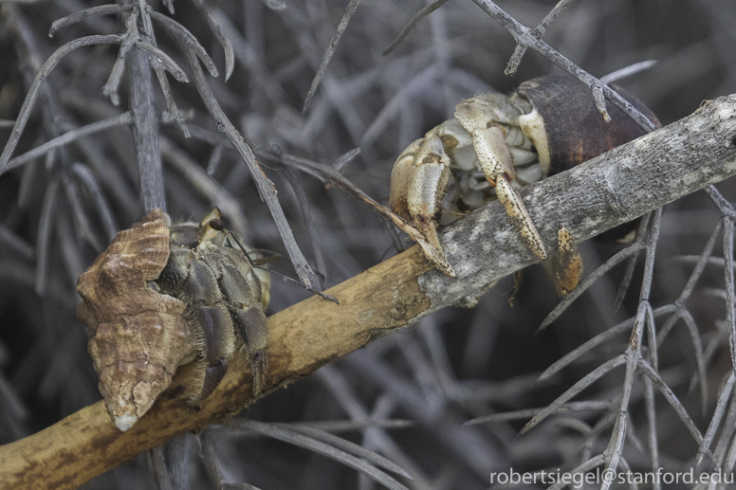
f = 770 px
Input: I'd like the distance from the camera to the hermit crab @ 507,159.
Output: 14.0 cm
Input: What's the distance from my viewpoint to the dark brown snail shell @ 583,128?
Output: 14.2 cm
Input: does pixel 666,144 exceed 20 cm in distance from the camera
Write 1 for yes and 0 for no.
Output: 0
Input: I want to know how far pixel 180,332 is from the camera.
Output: 12.7 cm
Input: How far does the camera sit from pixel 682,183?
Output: 12.5 cm
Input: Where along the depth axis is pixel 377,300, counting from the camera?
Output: 13.6 cm
